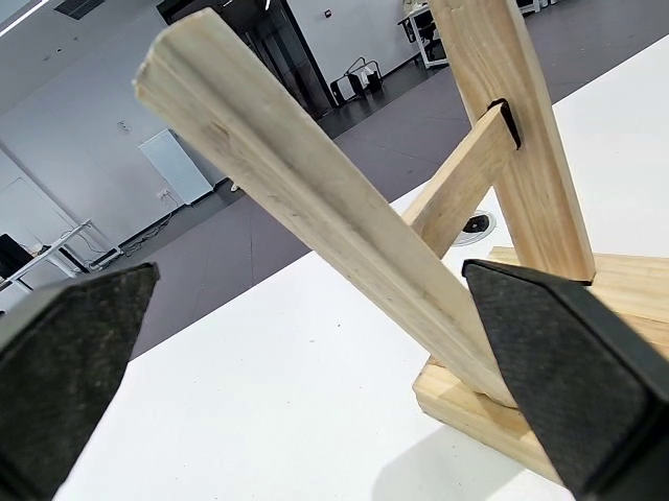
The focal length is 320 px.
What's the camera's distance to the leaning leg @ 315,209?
3.9 in.
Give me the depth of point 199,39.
3.0 in.
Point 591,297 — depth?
2.4 in.
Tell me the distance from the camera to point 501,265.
3.3 in.
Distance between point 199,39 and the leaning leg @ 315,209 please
2.0 in.
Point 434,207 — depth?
5.6 in.
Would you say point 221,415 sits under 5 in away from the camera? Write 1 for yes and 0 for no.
0
